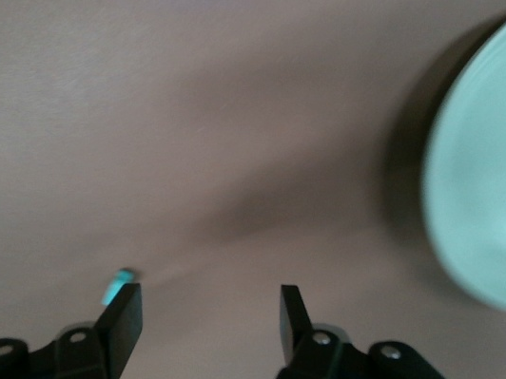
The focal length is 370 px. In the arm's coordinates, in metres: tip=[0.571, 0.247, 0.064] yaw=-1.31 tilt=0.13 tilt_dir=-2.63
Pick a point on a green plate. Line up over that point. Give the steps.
Green plate: pixel (480, 169)
Where the gripper would land: (215, 236)
Offset right in the picture ≈ 0.161 m
Offset up in the picture ≈ 0.042 m
Picture right, in the arm's axes = (cos(yaw), sin(yaw)) = (cos(-1.31), sin(-1.31)) = (0.258, -0.966)
Picture up, in the arm's axes = (-sin(yaw), cos(yaw)) = (0.966, 0.258)
Move = offset right · picture right + offset up · picture up = 0.161 · (0.258, -0.966) + 0.042 · (0.966, 0.258) = (0.082, -0.145) m
Goal = tip + move = (0.571, 0.247) + (0.082, -0.145) = (0.653, 0.102) m
Length of the move = √(0.082² + (-0.145)²) = 0.167 m
Lined up already (within 0.02 m)? 0.167 ≥ 0.02, so no
